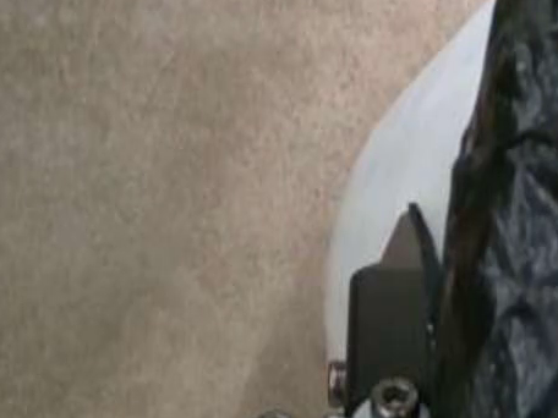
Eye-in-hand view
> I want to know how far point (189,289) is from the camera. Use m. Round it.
Around 0.45 m.
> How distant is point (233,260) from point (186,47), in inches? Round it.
5 in or so.
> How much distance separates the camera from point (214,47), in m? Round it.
Looks like 0.51 m.
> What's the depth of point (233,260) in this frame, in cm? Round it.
Somewhere near 46 cm.
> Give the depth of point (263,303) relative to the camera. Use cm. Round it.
Looks like 46 cm.
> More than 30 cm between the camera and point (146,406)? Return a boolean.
true
